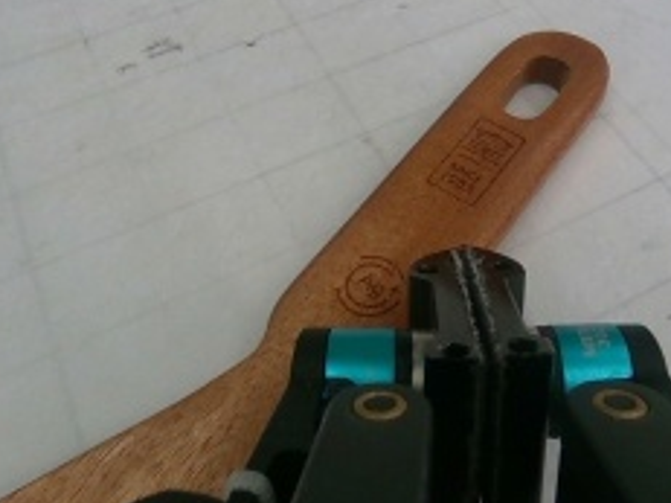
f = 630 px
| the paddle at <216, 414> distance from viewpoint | 9.1 cm. |
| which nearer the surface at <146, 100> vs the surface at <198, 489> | The surface at <198, 489>. |
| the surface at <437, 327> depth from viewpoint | 7.9 cm. |
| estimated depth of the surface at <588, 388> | 6.7 cm. |
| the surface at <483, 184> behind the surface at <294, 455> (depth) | 4.2 cm. |
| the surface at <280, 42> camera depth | 15.3 cm. |
